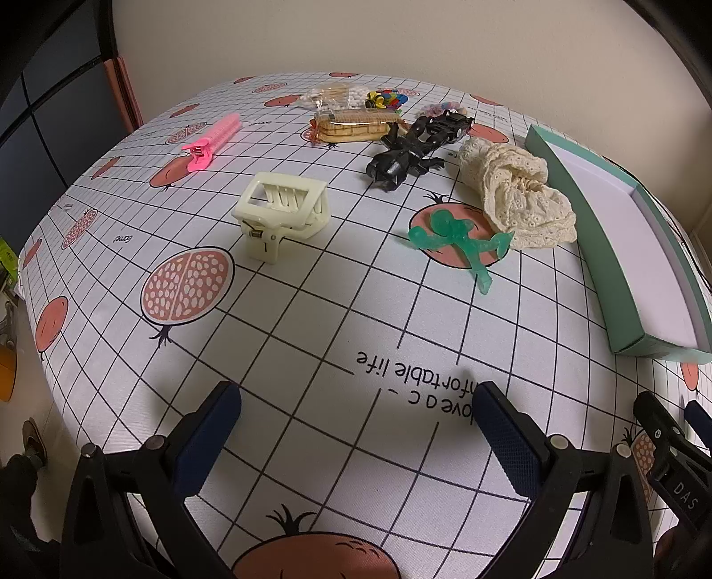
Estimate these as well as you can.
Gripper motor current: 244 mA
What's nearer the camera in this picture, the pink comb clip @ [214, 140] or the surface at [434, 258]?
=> the surface at [434, 258]
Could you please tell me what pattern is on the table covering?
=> It has a white background with a grid of black lines and pinkish-red fruit drawings.
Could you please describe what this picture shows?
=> A gripper is held over a table with a patterned cover, on which there are several hair clips, a cream lacy fabric item, some small packaged items and an open green box with a white inside.
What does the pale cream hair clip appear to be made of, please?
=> It appears to be made of plastic.
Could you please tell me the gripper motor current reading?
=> It is 244 mA.
